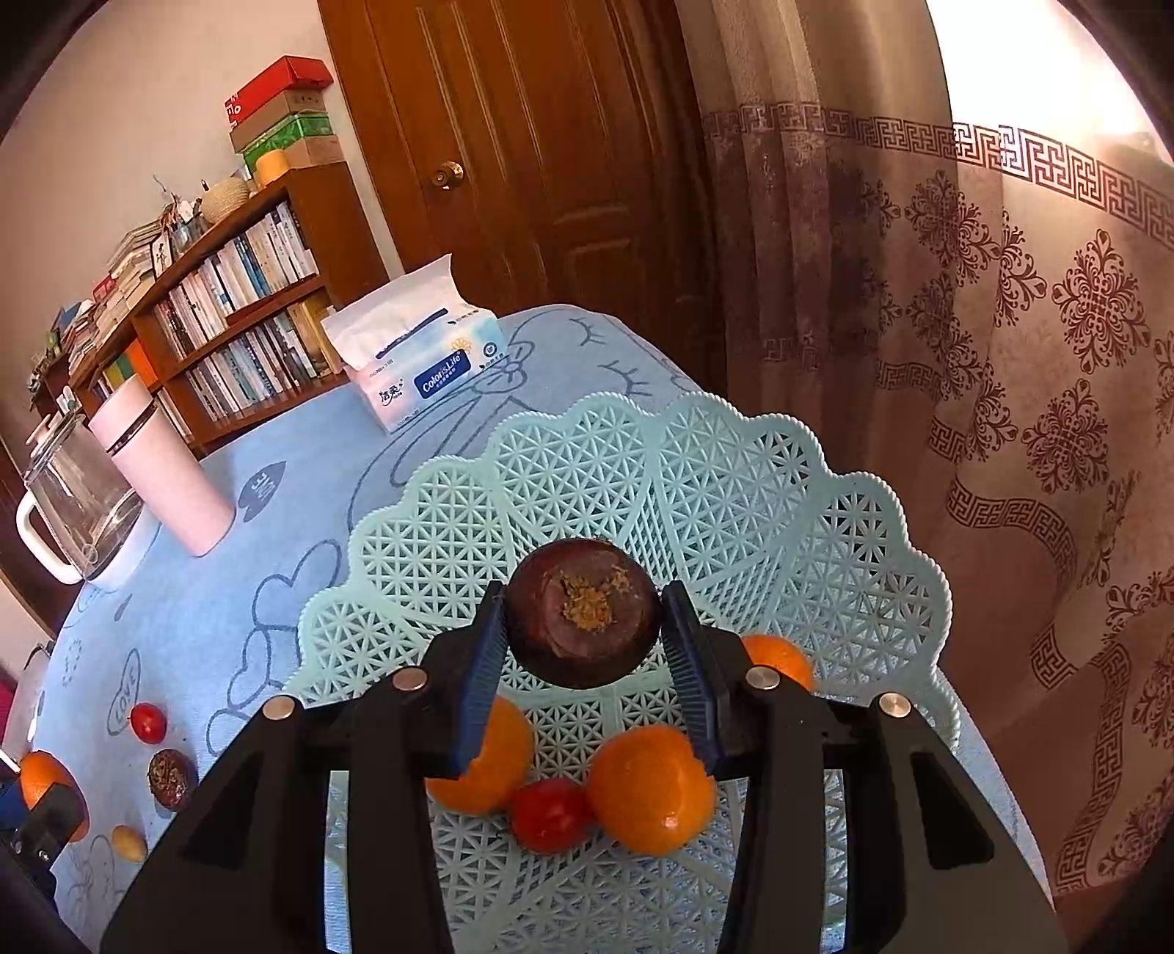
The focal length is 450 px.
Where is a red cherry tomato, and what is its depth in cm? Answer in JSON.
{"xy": [552, 816], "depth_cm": 10.6}
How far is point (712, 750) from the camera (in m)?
0.065
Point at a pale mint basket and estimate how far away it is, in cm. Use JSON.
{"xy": [727, 505], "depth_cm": 17.8}
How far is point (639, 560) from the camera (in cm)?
19.5
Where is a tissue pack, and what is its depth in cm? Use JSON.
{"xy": [409, 343], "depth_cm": 33.8}
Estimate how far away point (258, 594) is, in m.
0.237
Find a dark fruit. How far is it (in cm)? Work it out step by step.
Pixel: (580, 604)
Endpoints: (507, 613), (659, 613)
Size in the image = 659 - 507 = 152 px
Actual size ≈ 3.9 cm
Distance from the camera = focal length * actual size / size in the image = 450 * 3.9 / 152 = 11.5 cm
